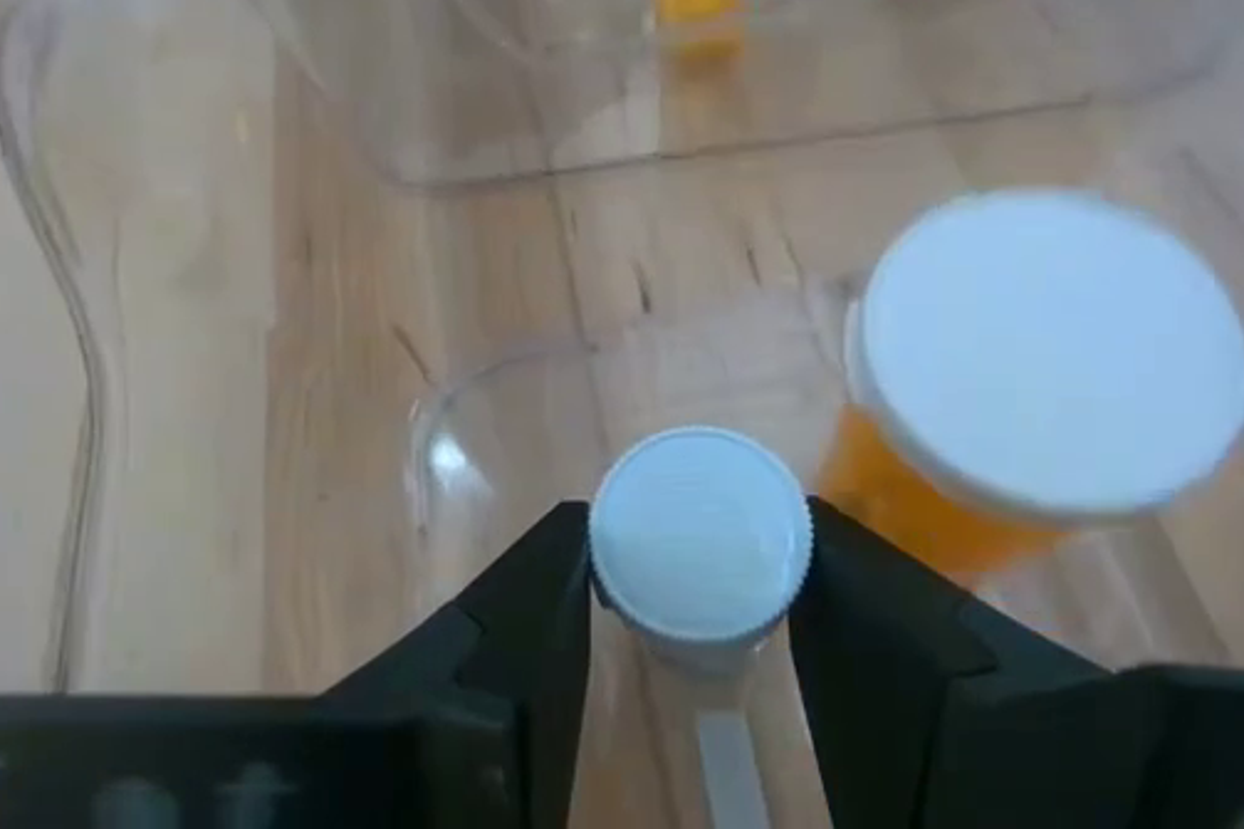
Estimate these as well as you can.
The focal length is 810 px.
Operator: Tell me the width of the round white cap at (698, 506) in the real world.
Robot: 2.6 centimeters
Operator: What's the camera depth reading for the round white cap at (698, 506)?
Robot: 9.9 centimeters
